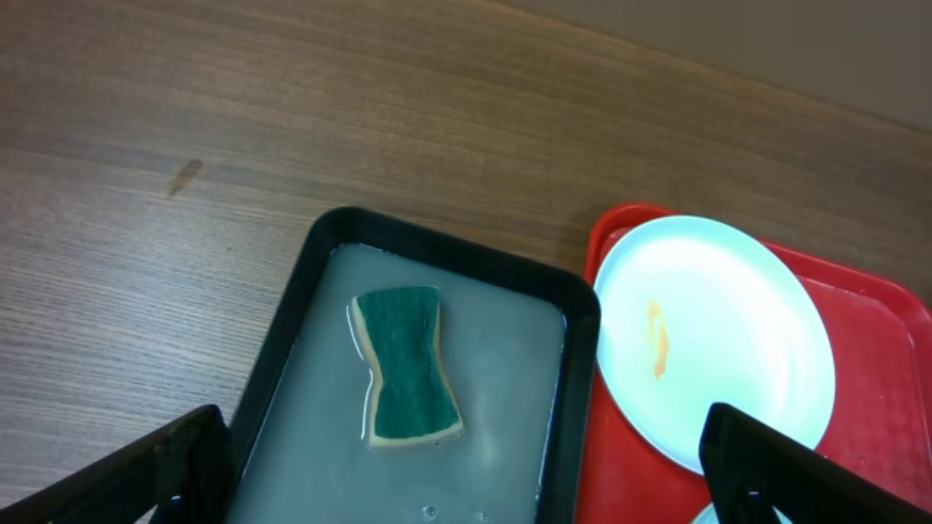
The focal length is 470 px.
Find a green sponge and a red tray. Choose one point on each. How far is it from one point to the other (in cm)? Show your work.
Green sponge: pixel (412, 417), depth: about 26.5 cm
Red tray: pixel (638, 488), depth: about 30.1 cm
Offset across the image: about 15.2 cm
Depth offset = 30.1 - 26.5 = 3.6 cm
Straight-line distance = sqrt(offset across the image^2 + depth offset^2) = sqrt(15.2^2 + 3.6^2) = 15.6 cm
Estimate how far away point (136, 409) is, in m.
0.268
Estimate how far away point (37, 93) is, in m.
0.329
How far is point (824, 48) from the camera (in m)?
0.434
